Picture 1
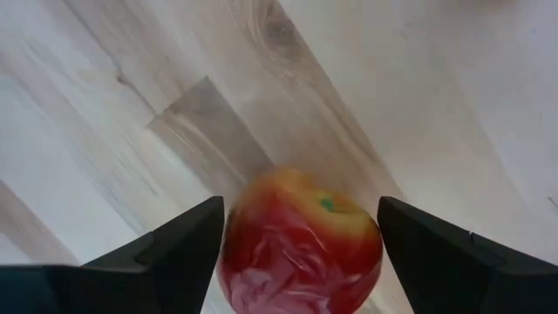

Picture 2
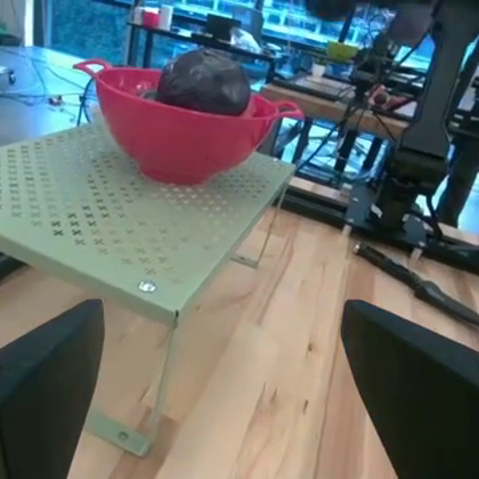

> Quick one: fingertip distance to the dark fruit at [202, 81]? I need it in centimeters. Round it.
21 centimeters
